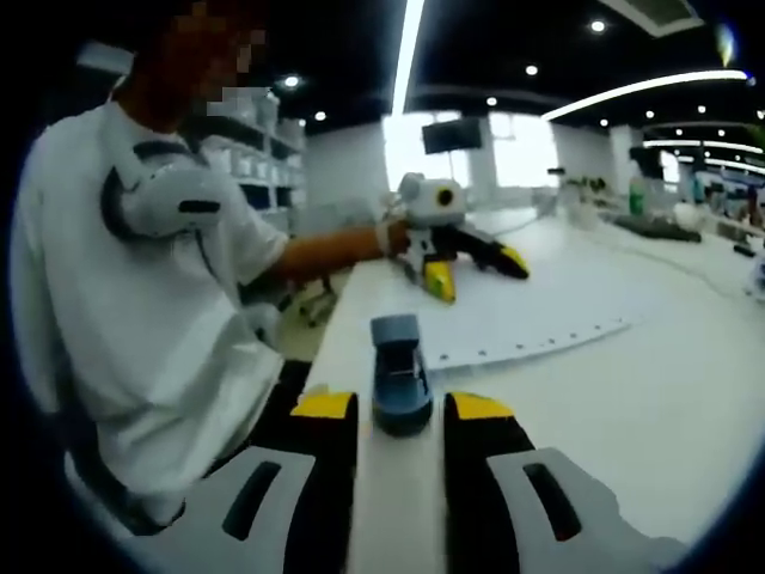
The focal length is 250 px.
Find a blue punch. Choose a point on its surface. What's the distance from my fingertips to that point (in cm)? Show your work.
Where the fingertips would meet: pixel (417, 382), depth: about 12.8 cm
Blue punch: pixel (402, 395), depth: about 10.8 cm
Ahead = object depth - fingertip depth = 10.8 - 12.8 = -2.0 cm
Right of the fingertips: about -0.9 cm
Down from the fingertips: about -0.2 cm
Total distance = sqrt(ahead^2 + right^2 + down^2) = sqrt((-2.0)^2 + (-0.9)^2 + (-0.2)^2) = 2.2 cm
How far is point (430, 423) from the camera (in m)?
0.109
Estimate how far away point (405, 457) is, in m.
0.093
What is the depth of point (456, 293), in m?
0.264
